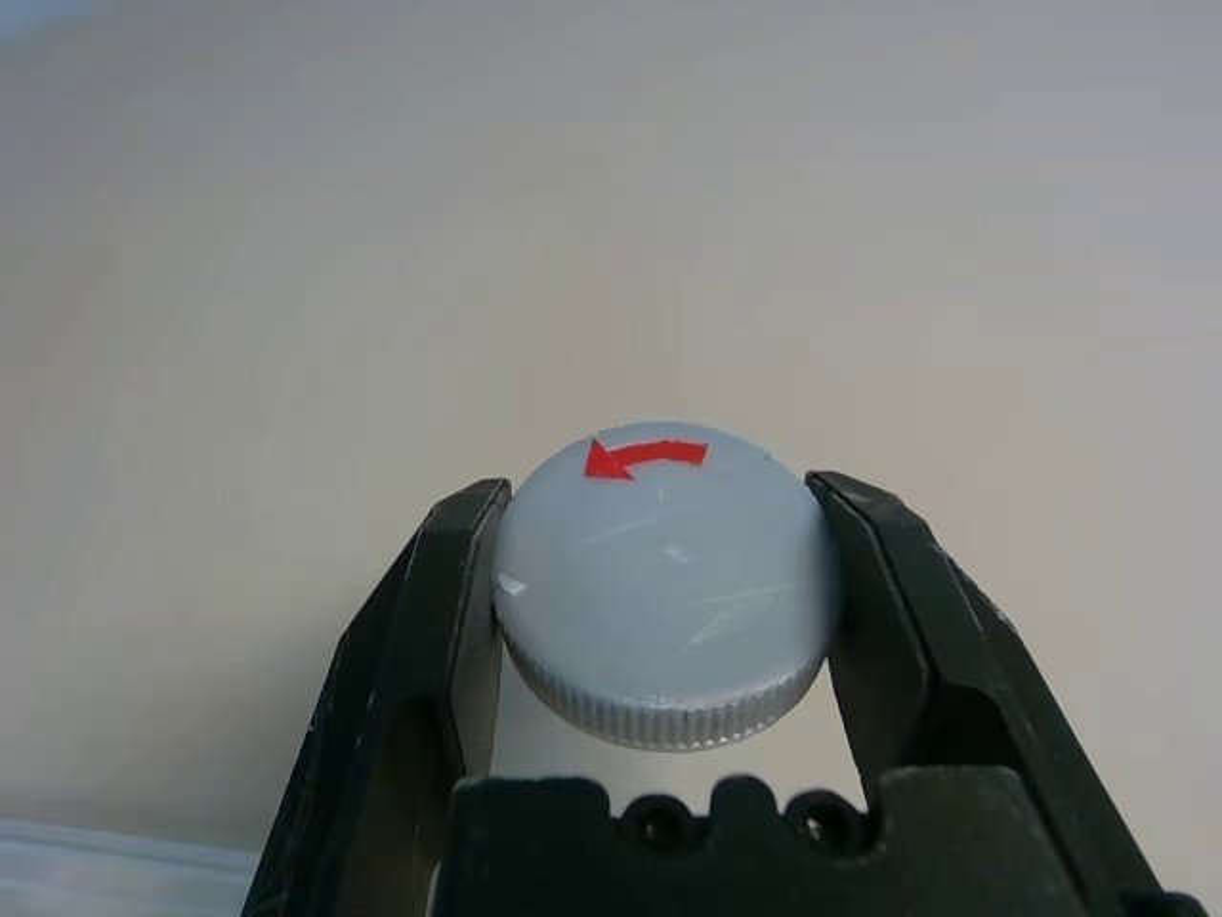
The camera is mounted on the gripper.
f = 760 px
[INFO] breadth of the cap: 48 millimetres
